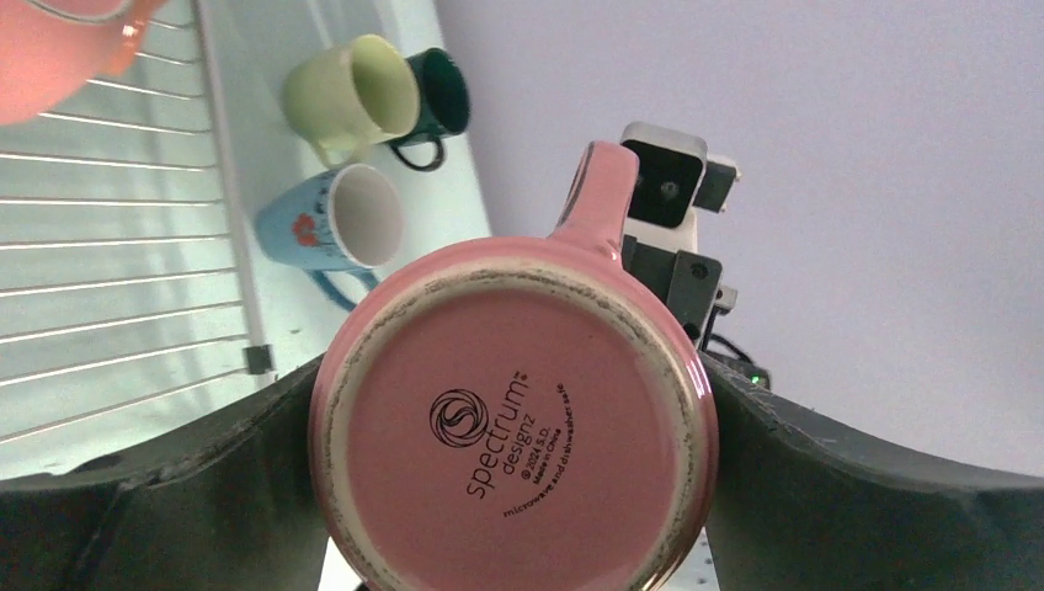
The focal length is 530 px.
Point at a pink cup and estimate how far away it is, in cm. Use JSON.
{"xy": [59, 33], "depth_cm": 21.4}
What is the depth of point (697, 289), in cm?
23.0
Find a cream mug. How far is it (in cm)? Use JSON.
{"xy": [350, 91], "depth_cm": 43.0}
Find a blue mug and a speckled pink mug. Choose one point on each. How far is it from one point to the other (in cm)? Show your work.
Blue mug: at (328, 228), depth ~ 38.2 cm
Speckled pink mug: at (512, 425), depth ~ 10.2 cm
Difference across the image ~ 15.9 cm
Depth difference = 38.2 - 10.2 = 28.0 cm
Distance = sqrt(difference across the image**2 + depth difference**2) = sqrt(15.9**2 + 28.0**2) = 32.2 cm
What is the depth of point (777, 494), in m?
0.086
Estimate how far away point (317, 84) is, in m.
0.447
